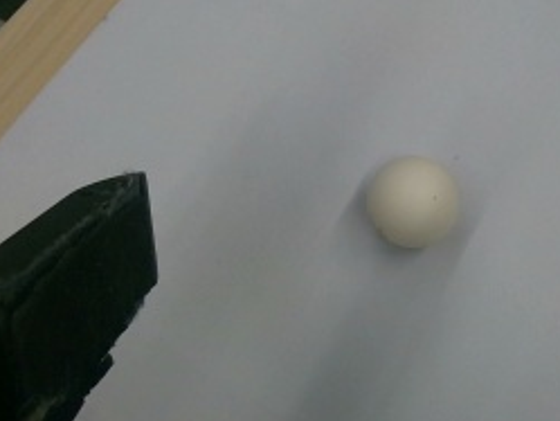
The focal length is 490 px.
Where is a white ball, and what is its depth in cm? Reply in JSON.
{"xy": [412, 190], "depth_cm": 20.3}
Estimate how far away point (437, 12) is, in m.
0.29
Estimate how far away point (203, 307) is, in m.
0.23
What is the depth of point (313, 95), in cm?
27.5
